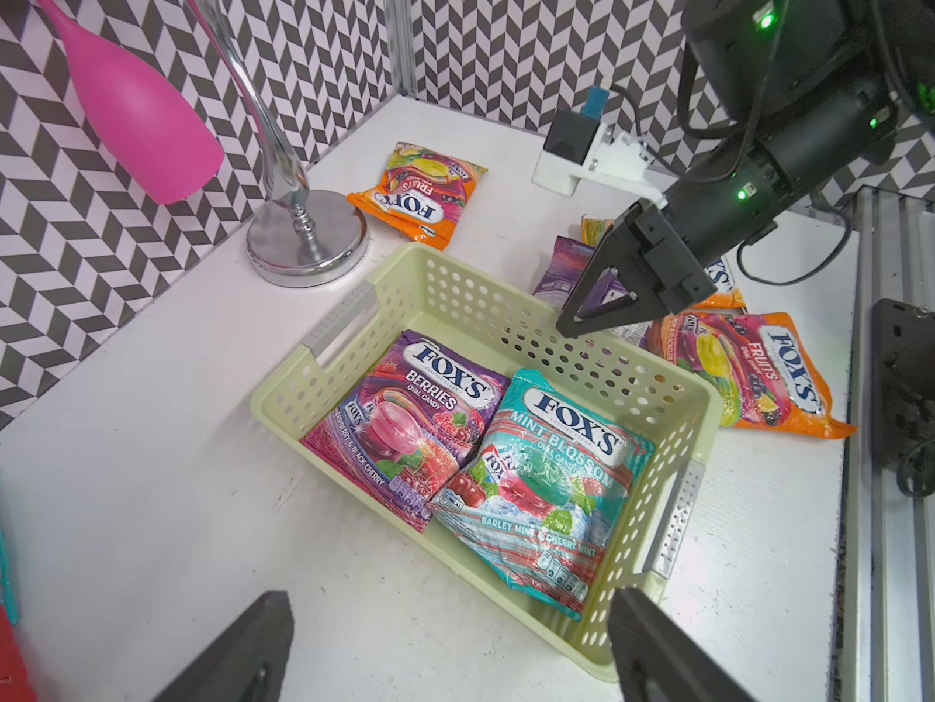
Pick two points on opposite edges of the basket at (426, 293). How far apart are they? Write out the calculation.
Physical size ≈ 29.9 cm
Edges: (342, 300), (677, 550)
Apparent size = sqrt((677 - 342)^2 + (550 - 300)^2) = 418 px
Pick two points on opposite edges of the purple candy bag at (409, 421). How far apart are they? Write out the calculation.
Physical size ≈ 14.8 cm
Edges: (361, 487), (458, 355)
Apparent size = sqrt((458 - 361)^2 + (487 - 355)^2) = 164 px
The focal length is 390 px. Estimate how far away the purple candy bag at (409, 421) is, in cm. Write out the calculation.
Distance = focal length * physical size / apparent size = 390 * 14.8 / 164 = 35.2 cm
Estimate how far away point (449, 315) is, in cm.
42.1
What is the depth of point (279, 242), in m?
0.49
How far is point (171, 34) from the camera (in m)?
0.40
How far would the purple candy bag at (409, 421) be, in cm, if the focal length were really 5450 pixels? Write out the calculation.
Distance = focal length * physical size / apparent size = 5450 * 14.8 / 164 = 491.8 cm
